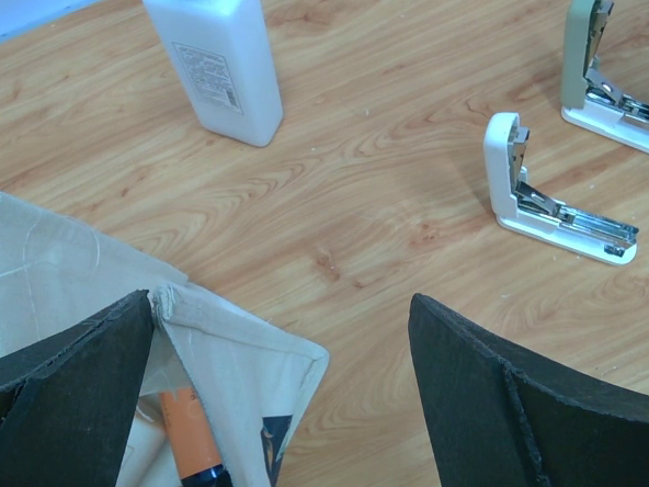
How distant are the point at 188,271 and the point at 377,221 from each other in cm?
17.3

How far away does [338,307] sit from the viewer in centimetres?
39.5

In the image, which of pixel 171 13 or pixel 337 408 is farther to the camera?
pixel 337 408

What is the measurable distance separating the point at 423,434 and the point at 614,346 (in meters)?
0.160

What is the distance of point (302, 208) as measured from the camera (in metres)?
0.429

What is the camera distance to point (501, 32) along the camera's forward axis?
489 millimetres

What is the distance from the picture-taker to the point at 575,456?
0.069 metres

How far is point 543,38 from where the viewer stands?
48.3cm

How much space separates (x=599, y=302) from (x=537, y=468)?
0.358 metres

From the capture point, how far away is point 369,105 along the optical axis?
46.5cm

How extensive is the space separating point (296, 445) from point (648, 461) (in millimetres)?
333

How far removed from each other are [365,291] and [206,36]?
230 millimetres

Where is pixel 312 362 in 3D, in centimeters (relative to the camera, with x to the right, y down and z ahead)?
(-1.0, 9.2, 36.7)

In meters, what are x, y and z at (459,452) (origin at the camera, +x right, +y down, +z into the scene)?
(0.031, 0.048, 0.110)

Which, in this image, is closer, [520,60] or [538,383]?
[538,383]

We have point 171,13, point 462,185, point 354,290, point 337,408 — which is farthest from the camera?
point 462,185

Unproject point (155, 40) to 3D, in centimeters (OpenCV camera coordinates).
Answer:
(-18.9, -22.7, 51.2)

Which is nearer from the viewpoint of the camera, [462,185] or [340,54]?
[462,185]

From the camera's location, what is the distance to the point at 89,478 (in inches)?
3.78

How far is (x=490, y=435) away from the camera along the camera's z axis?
9.4 centimetres

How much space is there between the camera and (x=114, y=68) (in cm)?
50.1

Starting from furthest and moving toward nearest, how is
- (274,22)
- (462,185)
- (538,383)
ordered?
(274,22), (462,185), (538,383)

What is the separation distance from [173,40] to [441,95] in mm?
254
